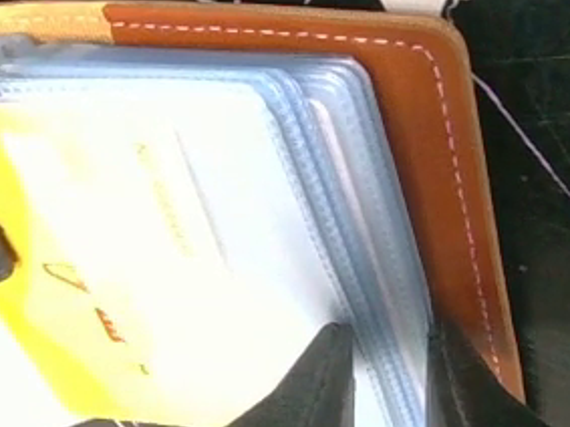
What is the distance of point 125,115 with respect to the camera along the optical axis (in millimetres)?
130

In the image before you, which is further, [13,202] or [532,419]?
[13,202]

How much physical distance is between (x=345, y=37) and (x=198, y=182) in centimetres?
3.3

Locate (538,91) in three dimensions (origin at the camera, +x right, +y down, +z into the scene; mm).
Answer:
(34, -16, 114)

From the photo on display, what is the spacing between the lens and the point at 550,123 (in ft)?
0.383

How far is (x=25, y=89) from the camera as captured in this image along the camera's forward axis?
137 mm

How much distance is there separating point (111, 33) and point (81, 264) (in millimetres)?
43

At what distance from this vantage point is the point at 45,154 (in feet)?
0.468

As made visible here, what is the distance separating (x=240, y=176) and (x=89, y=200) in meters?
0.031

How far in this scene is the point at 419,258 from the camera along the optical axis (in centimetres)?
13.6

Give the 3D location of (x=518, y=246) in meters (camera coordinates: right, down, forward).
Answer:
(0.037, 0.005, 0.135)

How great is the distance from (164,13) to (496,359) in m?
0.079

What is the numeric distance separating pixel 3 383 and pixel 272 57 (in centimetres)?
10.8

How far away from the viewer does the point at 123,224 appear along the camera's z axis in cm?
14.7

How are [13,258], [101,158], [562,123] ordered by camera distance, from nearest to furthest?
1. [562,123]
2. [101,158]
3. [13,258]

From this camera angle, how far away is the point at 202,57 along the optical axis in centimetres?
12.5

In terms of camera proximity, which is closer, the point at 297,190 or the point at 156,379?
the point at 297,190

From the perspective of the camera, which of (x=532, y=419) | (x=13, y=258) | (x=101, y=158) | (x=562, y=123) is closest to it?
(x=532, y=419)

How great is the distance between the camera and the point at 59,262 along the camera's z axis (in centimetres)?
16.1

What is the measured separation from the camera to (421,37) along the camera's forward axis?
11.1 centimetres

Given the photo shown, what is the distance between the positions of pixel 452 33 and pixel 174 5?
4.2 cm

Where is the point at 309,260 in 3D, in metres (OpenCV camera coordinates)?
(0.004, 0.007, 0.136)

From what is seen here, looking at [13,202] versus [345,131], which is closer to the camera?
[345,131]
